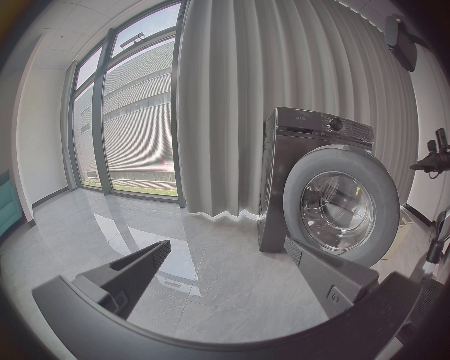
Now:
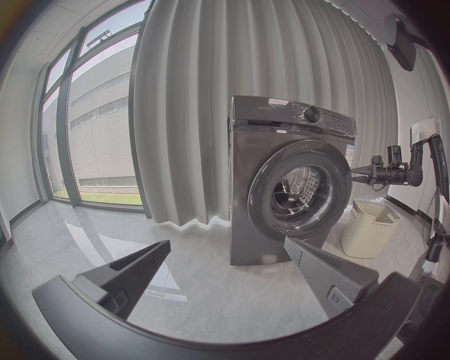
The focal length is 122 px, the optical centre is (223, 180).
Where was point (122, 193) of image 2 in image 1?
[156, 185]
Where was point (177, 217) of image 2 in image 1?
[211, 208]
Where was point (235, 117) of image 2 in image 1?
[278, 124]
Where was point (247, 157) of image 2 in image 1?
[285, 156]
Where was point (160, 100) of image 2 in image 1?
[203, 103]
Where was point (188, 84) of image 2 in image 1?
[228, 90]
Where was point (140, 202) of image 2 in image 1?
[175, 194]
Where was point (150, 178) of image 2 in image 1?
[190, 171]
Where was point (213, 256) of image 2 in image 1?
[243, 243]
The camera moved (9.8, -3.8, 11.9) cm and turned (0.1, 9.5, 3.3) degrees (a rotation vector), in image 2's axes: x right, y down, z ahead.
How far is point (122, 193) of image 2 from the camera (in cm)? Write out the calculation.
Match in image 1: (156, 185)
Lens distortion: too large to triangulate
Depth by eye ≈ 118.0 cm
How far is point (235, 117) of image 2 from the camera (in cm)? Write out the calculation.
Match in image 1: (278, 124)
Lens distortion: too large to triangulate
Depth by eye ≈ 36.6 cm
